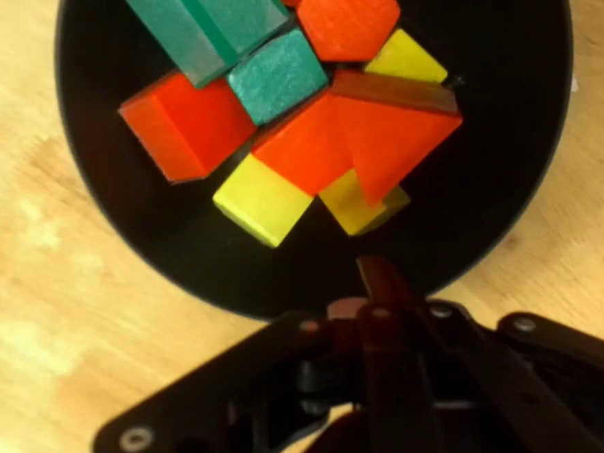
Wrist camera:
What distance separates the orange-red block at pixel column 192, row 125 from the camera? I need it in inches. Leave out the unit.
7.6
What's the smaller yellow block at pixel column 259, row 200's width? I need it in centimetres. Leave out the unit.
3.3
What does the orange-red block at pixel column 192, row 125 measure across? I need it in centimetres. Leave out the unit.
4.1
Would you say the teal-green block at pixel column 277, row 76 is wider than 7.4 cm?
No.
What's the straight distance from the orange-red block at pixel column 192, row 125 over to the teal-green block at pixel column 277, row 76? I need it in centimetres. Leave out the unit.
3.8
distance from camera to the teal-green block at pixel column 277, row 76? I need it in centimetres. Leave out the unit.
19.3
